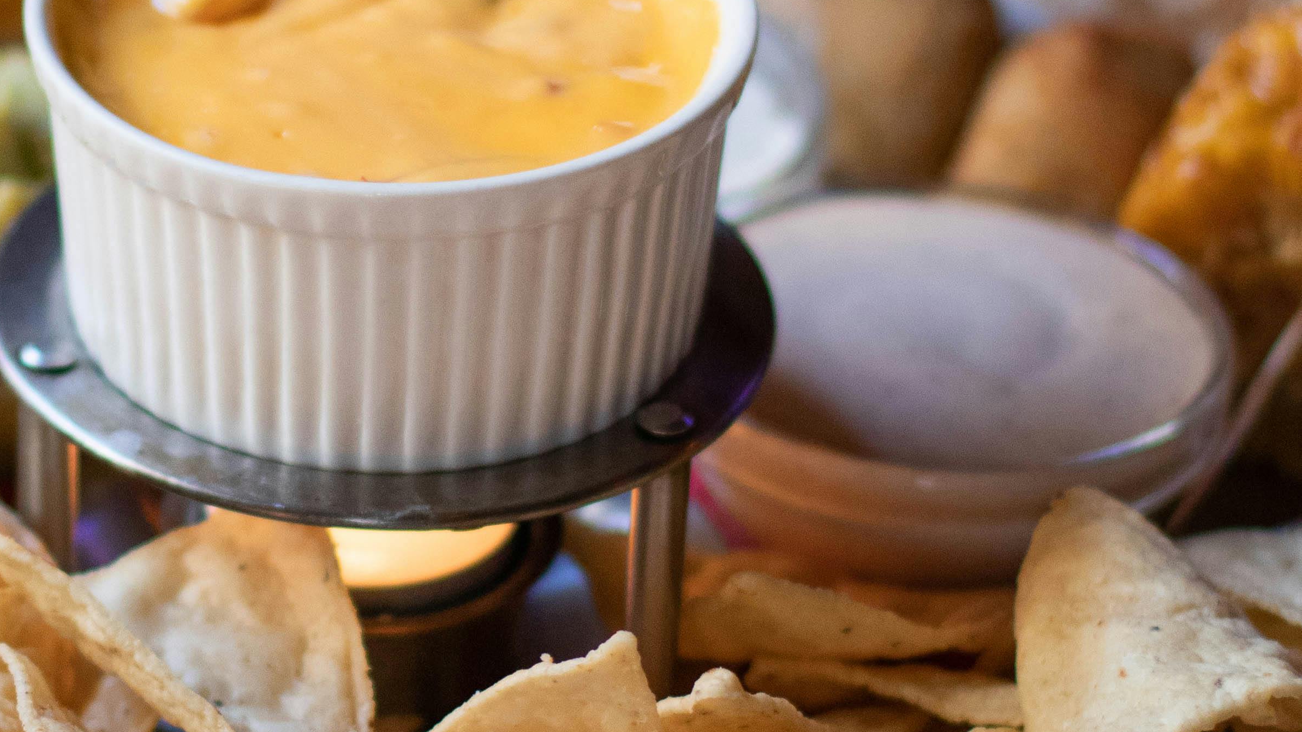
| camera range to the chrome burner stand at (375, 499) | 50.8 cm |
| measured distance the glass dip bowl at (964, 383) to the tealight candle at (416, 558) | 8.4 cm |
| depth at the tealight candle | 54.9 cm |
